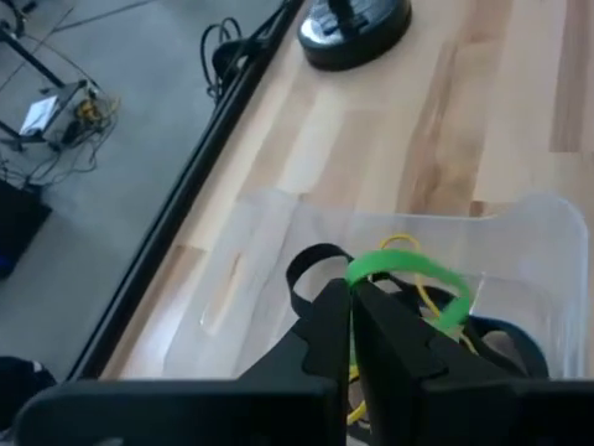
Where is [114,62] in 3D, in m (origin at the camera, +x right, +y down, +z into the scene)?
(-1.447, -1.274, 3.240)

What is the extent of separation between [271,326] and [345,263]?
7.3 centimetres

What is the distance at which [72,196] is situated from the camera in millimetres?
2425

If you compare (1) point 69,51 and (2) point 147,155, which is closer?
(2) point 147,155

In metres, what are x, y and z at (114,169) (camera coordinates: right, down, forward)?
(-1.057, -0.312, 2.368)

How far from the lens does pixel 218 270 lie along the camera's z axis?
0.359 metres

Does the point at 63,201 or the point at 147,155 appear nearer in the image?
the point at 147,155

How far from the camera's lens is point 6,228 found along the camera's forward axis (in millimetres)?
2252

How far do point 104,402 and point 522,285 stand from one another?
0.833 feet

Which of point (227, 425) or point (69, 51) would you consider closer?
point (227, 425)

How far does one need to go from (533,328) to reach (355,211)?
0.152 m

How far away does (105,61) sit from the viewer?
3.349m

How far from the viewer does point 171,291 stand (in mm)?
372

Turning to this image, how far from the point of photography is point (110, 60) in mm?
3312

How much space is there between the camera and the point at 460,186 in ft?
0.953

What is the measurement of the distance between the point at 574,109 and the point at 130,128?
2628 millimetres

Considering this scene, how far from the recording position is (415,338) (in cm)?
7.0

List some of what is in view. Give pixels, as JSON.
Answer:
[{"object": "green band", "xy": [399, 260]}]
